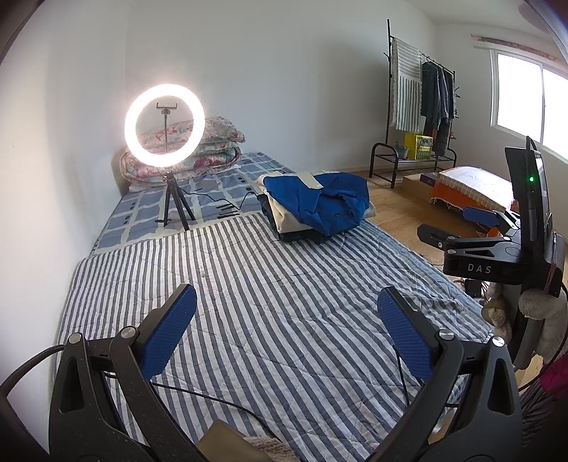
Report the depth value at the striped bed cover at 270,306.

It's roughly 42.3 cm from the lens.

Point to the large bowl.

I can't tell, because I don't see any large bowl.

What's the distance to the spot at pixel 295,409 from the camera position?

The spot at pixel 295,409 sits about 23.6 cm away.

